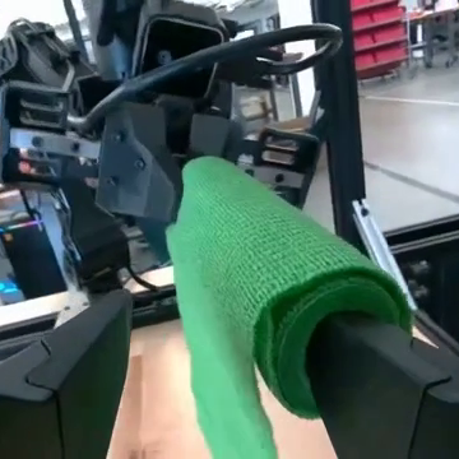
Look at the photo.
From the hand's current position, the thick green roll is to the right.
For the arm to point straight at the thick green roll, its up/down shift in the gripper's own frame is 0.015 m up.
